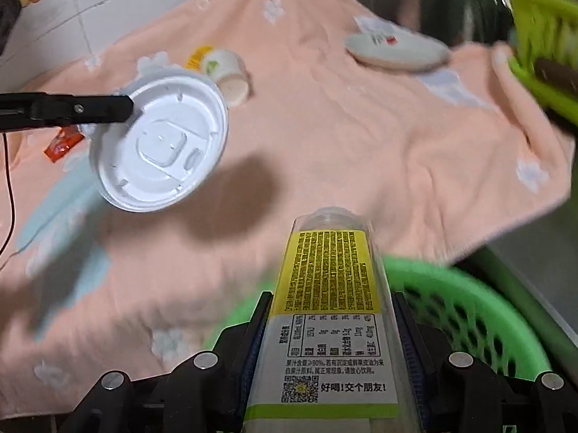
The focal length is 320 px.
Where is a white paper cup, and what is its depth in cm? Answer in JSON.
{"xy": [222, 66], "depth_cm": 38.7}
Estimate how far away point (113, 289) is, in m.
0.216
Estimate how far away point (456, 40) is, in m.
0.522
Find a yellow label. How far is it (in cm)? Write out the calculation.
Pixel: (326, 275)
Opposite edges: (280, 273), (373, 270)
Span in pixels = sqrt((373 - 280)^2 + (273 - 270)^2) = 93 px
Physical span: about 3.3 cm
Depth = focal length * physical span / span in pixels = 320 * 3.3 / 93 = 11.4 cm
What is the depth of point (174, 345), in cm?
25.0
